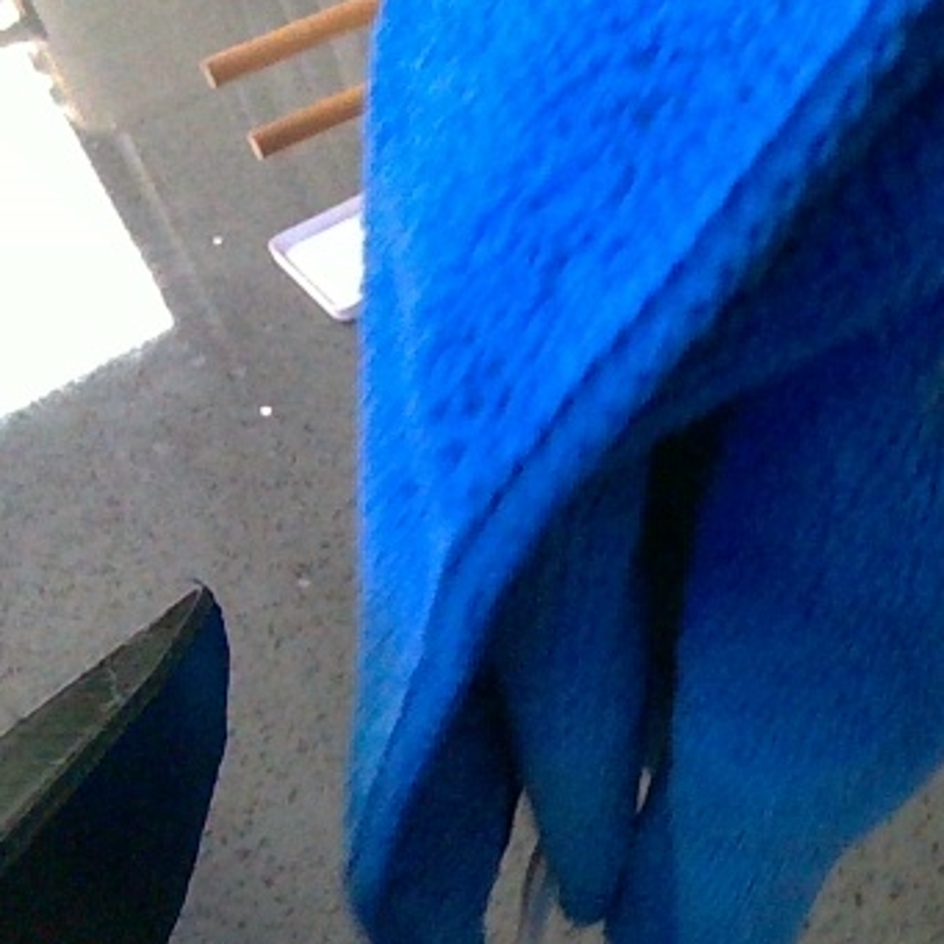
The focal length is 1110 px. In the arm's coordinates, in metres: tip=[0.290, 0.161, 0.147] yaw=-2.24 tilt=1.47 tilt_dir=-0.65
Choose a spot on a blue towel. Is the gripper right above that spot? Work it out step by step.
Blue towel: pixel (829, 37)
Going straight down, the gripper lands at: (660, 623)
Gap right in the image ≈ 0.016 m
Gap up in the image ≈ -0.009 m (measured in the arm's xy plane; from this camera angle, the point appears above the landing spot)
Image right, in the arm's axes = (cos(yaw), sin(yaw)) = (cos(-2.24), sin(-2.24)) = (-0.620, -0.784)
Image up, in the arm's axes = (-sin(yaw), cos(yaw)) = (0.784, -0.620)
Move = gap right × image right + gap up × image up = 0.016 × (-0.620, -0.784) + (-0.009) × (0.784, -0.620) = (-0.017, -0.007) m
New position = tip + move = (0.290, 0.161) + (-0.017, -0.007) = (0.273, 0.154) m
Distance to move = √((-0.017)² + (-0.007)²) = 0.018 m
Lined up (within 0.02 m)? 0.018 < 0.02, so yes
